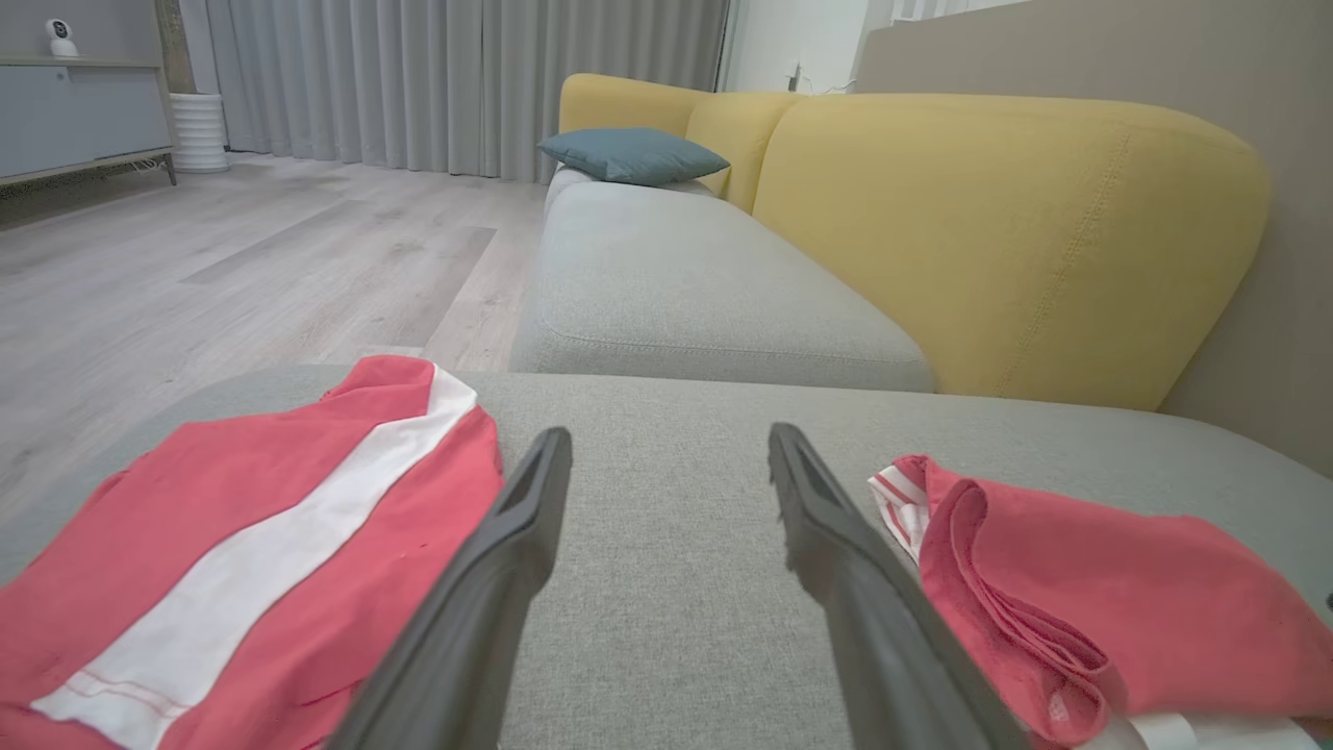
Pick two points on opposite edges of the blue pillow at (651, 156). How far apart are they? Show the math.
Real size: about 64.9 cm
Edge pixels: (539, 144), (728, 165)
Size in the image = sqrt((728 - 539)^2 + (165 - 144)^2) = 190 px
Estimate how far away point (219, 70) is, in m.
2.844
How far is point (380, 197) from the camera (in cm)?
246.0
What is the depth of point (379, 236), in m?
1.917
